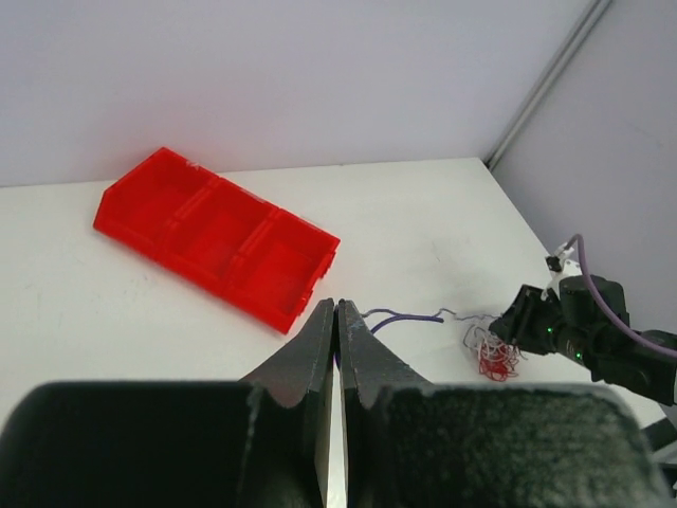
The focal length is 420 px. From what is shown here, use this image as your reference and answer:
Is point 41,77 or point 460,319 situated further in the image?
point 460,319

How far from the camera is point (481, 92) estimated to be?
2.983 feet

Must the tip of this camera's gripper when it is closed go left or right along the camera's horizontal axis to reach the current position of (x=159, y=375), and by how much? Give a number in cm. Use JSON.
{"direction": "left", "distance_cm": 25.6}

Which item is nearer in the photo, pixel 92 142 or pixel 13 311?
pixel 13 311

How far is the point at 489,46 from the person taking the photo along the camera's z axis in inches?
31.91

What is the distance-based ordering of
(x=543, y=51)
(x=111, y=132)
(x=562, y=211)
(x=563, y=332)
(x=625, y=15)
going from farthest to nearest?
(x=562, y=211), (x=543, y=51), (x=625, y=15), (x=111, y=132), (x=563, y=332)

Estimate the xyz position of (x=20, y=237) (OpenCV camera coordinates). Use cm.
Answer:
(-50.9, -3.7, 65.1)

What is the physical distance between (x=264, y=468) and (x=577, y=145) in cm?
104.1

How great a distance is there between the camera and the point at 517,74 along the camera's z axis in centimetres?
90.1

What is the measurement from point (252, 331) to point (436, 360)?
0.31 m

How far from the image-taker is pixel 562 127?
92.6 cm

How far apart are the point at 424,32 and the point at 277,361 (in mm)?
792

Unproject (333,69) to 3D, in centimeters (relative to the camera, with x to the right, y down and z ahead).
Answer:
(-1.3, -34.0, 73.4)

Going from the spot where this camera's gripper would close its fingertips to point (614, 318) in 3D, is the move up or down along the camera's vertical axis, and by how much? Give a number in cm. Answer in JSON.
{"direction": "down", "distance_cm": 5.2}

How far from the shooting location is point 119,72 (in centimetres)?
60.9

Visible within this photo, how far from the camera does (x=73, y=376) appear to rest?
556mm

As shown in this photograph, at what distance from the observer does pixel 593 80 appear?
2.781 ft

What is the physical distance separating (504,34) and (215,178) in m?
0.62

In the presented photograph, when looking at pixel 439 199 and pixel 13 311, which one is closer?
pixel 13 311

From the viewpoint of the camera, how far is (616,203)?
2.766ft

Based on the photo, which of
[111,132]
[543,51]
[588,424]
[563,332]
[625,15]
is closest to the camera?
[588,424]

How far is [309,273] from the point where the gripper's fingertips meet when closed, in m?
0.60

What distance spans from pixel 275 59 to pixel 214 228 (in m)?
0.31

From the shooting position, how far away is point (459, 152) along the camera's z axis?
1.06 metres

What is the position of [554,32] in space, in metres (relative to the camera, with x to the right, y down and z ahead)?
(0.437, -0.466, 0.839)

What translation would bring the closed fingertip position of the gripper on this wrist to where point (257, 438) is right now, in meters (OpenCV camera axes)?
(-0.007, 0.000, -0.109)

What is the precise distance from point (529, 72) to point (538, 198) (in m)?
0.29
